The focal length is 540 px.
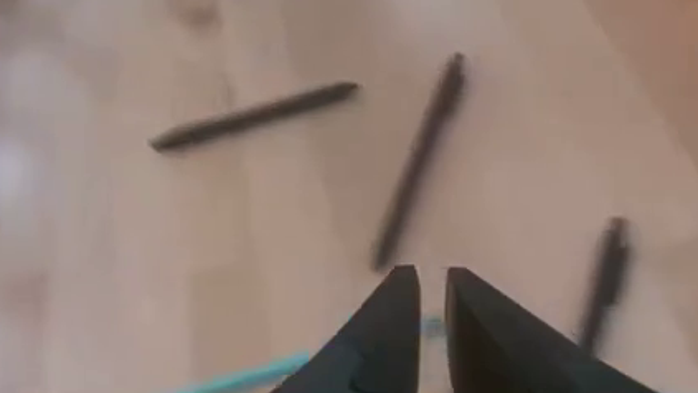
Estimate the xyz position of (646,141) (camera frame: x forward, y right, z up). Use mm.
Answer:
(274, 159, 30)

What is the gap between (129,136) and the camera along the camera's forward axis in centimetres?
39.1

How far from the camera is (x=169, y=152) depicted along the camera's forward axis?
37.1 cm

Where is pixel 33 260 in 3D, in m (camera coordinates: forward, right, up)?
(0.361, -0.205, -0.042)

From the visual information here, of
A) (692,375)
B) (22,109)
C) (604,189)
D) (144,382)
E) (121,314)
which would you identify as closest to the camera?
(692,375)

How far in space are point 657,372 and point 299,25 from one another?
31.4 cm

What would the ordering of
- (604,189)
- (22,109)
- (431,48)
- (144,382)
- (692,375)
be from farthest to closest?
1. (22,109)
2. (431,48)
3. (144,382)
4. (604,189)
5. (692,375)

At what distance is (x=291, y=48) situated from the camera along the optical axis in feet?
1.26

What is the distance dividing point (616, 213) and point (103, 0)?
45.2cm

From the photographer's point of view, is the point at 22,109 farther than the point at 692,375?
Yes

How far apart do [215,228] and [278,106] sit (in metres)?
0.09

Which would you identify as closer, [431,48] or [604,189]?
[604,189]

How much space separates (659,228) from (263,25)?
301 millimetres

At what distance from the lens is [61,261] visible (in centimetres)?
35.3

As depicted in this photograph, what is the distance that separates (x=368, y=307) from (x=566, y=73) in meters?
0.27

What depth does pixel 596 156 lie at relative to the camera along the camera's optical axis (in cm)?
27.9

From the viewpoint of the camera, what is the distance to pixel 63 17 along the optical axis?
0.49 meters

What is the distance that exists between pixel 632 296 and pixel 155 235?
0.27m

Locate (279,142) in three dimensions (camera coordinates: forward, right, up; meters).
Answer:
(0.346, -0.043, 0.034)

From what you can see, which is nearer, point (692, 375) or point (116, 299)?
point (692, 375)

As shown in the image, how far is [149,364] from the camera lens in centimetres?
29.9

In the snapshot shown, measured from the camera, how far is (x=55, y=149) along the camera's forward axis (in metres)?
0.41

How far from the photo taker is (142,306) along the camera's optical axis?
318mm
